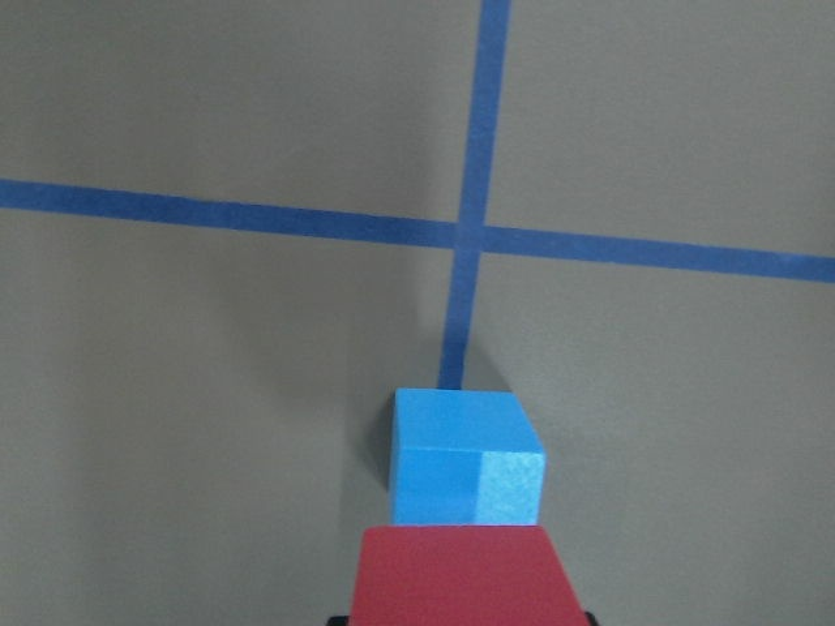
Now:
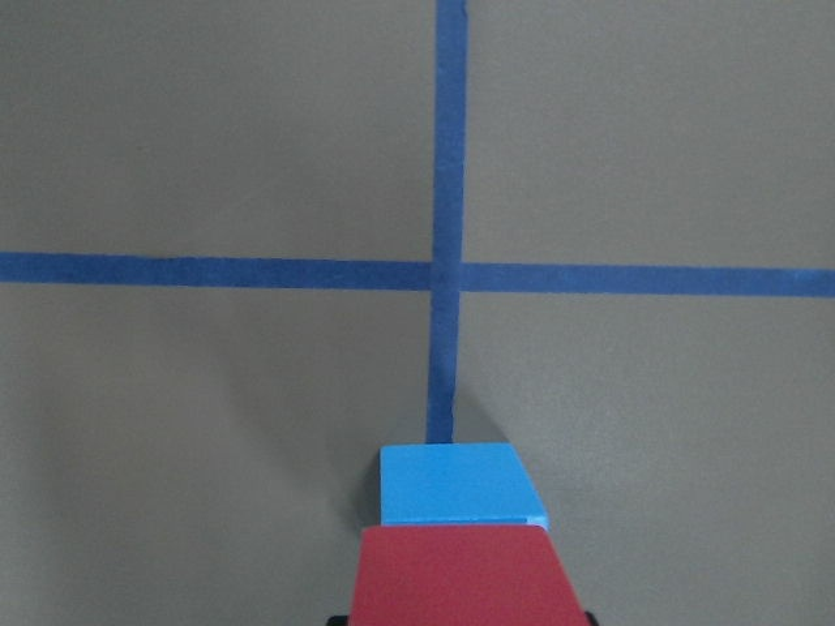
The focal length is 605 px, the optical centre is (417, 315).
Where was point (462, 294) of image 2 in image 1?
[482, 254]
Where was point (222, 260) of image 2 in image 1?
[265, 207]
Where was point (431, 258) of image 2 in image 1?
[456, 219]
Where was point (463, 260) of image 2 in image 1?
[486, 223]
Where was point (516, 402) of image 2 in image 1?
[522, 356]
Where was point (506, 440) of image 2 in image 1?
[510, 390]
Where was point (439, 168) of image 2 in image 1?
[471, 137]
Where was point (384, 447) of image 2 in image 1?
[399, 389]
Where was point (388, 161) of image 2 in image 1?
[425, 126]
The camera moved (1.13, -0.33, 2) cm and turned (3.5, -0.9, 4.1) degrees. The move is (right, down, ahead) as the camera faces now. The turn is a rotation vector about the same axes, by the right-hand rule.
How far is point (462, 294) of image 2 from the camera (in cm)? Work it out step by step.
Match in image 1: (482, 254)
Lens distortion: small
Without the rotation = (482, 254) rotated by (-3.5, 0.9, -4.1) degrees = (488, 286)
Disparity in x = 488 - 462 = 26 px
Pixels from centre = 488 - 417 = 71 px
Depth = (focal length · move right - pixels from centre · move ahead) / disparity = (605 · 1.13 - 71 · 2) / 26 = (683.65 - 142) / 26 = 541.65 / 26 = 20.8 cm
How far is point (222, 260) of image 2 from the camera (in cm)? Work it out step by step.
Match in image 1: (265, 207)
Lens distortion: small
Without the rotation = (265, 207) rotated by (-3.5, 0.9, -4.1) degrees = (270, 256)
Disparity in x = 270 - 222 = 48 px
Pixels from centre = 270 - 417 = -147 px
Depth = (focal length · move right - pixels from centre · move ahead) / disparity = (605 · 1.13 - (-147) · 2) / 48 = (683.65 - (-294)) / 48 = 977.65 / 48 = 20.4 cm
